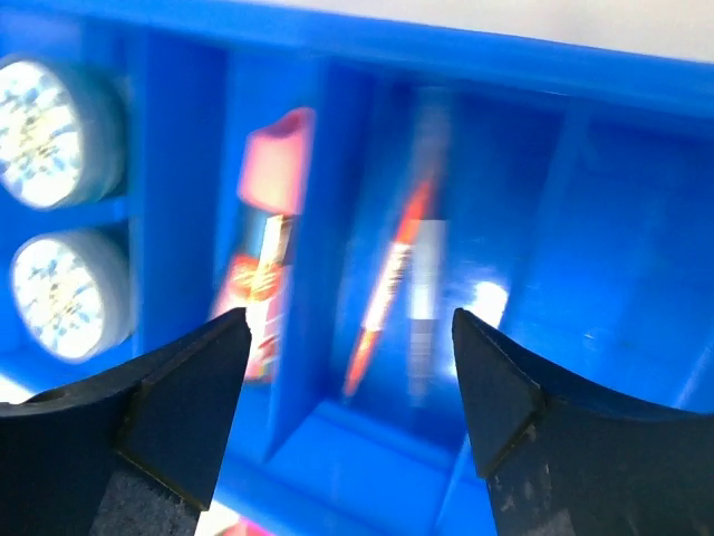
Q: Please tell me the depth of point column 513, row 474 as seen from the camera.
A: 0.089 meters
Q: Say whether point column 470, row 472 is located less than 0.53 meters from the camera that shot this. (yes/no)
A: yes
